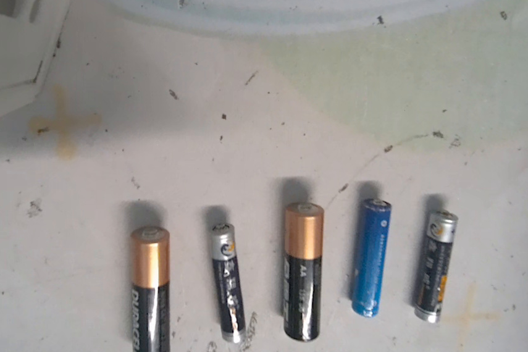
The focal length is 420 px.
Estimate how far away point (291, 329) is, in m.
0.16
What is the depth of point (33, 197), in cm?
14.5
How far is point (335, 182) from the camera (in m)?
0.16
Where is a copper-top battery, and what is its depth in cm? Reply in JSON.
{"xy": [147, 238], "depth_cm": 14.4}
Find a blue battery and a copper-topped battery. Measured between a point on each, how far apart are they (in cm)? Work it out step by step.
Blue battery: pixel (374, 210), depth ≈ 15.6 cm
Copper-topped battery: pixel (304, 215), depth ≈ 14.9 cm
Offset in the image plane ≈ 2.8 cm
Depth offset = 15.6 − 14.9 = 0.7 cm
Straight-line distance = √(offset in the image plane² + depth offset²) = √(2.8² + 0.7²) = 2.9 cm
